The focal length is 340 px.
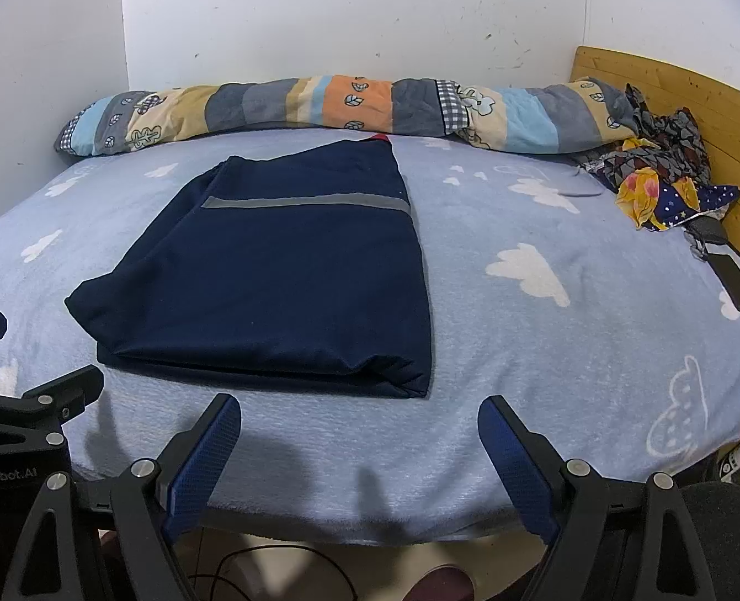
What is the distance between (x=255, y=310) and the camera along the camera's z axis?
0.684 feet

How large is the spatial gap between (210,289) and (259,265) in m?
0.041

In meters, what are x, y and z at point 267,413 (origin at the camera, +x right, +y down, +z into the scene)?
(-0.064, 0.071, 0.198)

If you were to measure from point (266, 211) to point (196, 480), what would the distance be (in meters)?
0.261

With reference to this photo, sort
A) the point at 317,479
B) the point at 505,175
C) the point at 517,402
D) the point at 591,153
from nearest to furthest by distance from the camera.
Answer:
the point at 317,479, the point at 517,402, the point at 505,175, the point at 591,153

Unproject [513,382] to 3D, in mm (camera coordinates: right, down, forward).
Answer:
(100, 56, 215)

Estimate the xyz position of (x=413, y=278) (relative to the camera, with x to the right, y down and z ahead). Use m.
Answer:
(0.032, -0.016, 0.249)

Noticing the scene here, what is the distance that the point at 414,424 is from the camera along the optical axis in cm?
19.7

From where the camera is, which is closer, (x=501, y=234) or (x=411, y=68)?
(x=501, y=234)

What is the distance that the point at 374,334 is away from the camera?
0.203 m

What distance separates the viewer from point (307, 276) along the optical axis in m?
0.235

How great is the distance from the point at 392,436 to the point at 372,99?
715 millimetres

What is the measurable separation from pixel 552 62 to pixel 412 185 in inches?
44.59

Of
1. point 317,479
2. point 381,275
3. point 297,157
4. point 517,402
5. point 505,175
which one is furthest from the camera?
point 505,175

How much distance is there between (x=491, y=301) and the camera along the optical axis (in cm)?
26.9

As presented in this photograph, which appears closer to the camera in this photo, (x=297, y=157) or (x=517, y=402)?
(x=517, y=402)

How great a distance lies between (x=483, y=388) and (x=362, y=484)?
100 mm

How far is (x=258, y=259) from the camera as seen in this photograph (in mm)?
244

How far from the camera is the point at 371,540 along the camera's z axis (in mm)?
167

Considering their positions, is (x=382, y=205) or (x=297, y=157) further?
(x=297, y=157)

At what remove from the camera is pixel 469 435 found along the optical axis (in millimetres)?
192

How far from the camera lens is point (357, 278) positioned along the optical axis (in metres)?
0.237

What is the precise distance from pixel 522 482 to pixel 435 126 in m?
0.744
